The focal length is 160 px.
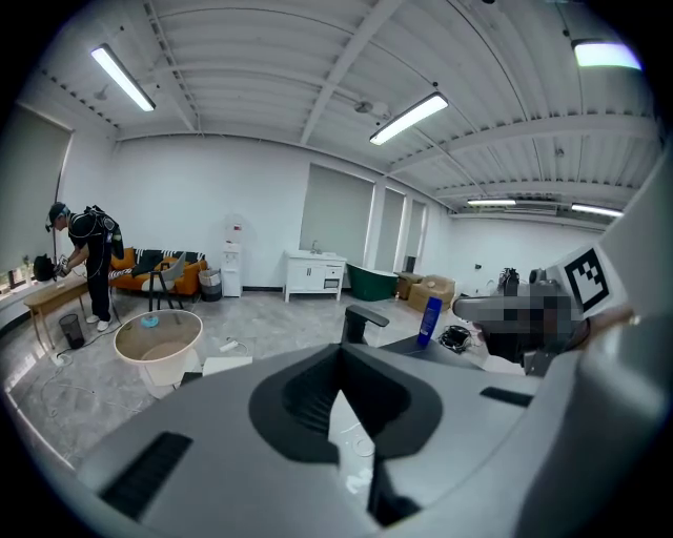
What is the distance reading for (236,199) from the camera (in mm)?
2108

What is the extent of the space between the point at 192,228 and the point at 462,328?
4.21m

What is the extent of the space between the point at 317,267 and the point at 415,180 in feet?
10.00

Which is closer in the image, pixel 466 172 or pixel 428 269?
pixel 466 172

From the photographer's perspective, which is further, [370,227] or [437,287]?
[370,227]

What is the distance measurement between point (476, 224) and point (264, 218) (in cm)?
554.5

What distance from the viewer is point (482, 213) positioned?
11.239 ft

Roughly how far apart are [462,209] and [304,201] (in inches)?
192.15

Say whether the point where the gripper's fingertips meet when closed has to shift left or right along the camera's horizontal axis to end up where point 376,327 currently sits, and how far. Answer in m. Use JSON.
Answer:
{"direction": "right", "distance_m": 0.509}

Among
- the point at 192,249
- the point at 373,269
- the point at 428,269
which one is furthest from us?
the point at 428,269

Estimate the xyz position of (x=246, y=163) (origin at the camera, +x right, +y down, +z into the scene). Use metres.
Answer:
(-1.441, -1.676, 2.043)

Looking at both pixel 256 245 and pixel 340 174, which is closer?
pixel 256 245

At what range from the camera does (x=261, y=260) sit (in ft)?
8.11

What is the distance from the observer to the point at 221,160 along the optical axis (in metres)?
1.85

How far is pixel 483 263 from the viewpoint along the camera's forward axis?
3.60 m

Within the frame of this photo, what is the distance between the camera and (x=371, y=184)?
3.15 m

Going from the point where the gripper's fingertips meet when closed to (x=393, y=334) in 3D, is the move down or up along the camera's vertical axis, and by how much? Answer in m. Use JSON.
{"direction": "down", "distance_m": 0.771}

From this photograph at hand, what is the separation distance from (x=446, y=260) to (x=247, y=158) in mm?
5847

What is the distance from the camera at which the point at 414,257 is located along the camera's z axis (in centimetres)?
399.9

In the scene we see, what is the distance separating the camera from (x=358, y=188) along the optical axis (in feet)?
9.95

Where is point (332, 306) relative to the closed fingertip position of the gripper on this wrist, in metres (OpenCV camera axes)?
(-0.081, 0.541, 2.347)

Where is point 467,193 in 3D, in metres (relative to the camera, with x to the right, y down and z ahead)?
(2.917, -1.686, 2.779)

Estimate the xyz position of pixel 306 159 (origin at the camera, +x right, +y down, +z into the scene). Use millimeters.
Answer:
(-543, -1928, 2436)

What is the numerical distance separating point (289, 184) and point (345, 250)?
5.304 feet

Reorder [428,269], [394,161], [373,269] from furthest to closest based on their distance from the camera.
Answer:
[428,269] → [373,269] → [394,161]

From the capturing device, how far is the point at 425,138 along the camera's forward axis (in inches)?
60.10

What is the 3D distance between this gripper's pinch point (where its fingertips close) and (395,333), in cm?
203.9
